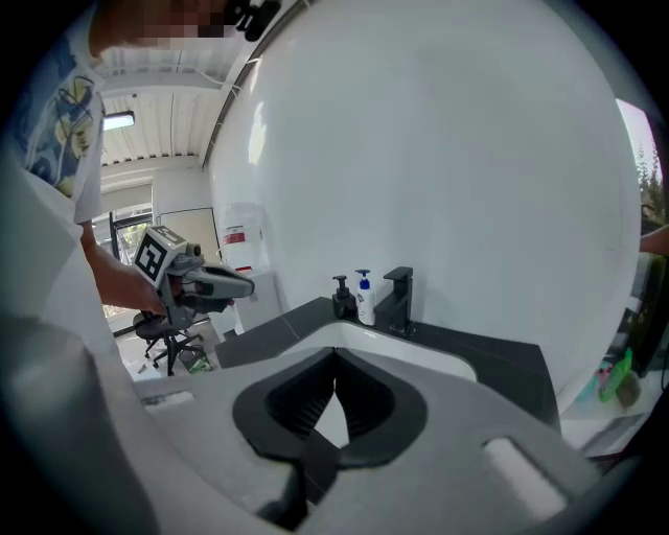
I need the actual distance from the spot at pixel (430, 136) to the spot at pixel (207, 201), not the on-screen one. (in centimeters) 328.0 cm
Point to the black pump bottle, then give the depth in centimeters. (342, 297), 53.4 cm
